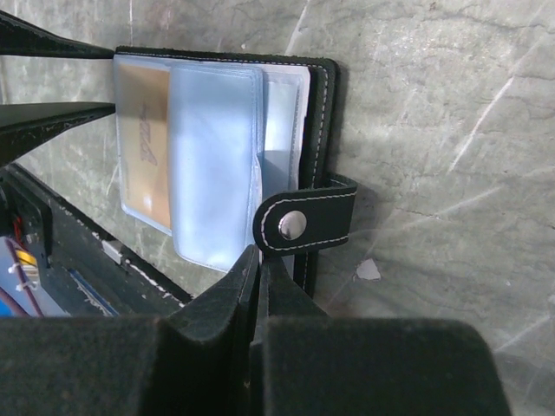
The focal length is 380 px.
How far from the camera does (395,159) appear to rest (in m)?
0.131

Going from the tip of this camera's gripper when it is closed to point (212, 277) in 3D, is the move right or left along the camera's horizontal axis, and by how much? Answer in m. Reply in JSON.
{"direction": "left", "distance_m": 0.031}

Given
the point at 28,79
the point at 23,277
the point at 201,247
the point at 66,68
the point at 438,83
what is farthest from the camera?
the point at 23,277

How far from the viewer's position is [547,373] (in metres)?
0.114

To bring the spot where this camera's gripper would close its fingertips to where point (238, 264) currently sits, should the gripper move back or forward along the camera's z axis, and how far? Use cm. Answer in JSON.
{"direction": "back", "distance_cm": 3.1}

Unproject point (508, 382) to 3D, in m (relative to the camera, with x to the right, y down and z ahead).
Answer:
(0.076, 0.057, 0.122)

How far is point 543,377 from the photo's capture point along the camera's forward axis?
0.115 metres

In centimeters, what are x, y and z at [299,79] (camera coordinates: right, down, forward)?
(0.8, -4.7, 13.8)

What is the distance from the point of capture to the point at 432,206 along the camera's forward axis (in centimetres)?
12.6

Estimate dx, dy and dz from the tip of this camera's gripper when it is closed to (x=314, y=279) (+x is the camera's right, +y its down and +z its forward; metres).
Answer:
(0.022, 0.013, 0.015)

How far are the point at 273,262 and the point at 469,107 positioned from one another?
0.076m

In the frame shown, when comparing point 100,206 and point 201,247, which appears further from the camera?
point 100,206

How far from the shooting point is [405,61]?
0.396 feet

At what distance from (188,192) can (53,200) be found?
24.1 centimetres

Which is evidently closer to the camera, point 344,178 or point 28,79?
point 344,178

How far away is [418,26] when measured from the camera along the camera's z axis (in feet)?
0.380

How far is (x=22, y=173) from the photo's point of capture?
39.4 centimetres

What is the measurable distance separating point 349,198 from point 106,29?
196 millimetres

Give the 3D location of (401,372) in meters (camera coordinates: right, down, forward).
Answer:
(0.010, 0.013, 0.030)

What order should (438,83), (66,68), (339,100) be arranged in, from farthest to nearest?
(66,68), (339,100), (438,83)

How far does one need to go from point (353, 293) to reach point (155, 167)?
4.99 inches

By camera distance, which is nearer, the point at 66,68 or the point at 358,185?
the point at 358,185

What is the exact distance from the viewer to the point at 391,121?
0.128 meters

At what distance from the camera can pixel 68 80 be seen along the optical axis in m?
0.282

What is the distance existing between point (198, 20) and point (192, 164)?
0.069 metres

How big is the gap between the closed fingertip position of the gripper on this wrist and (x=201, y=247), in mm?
51
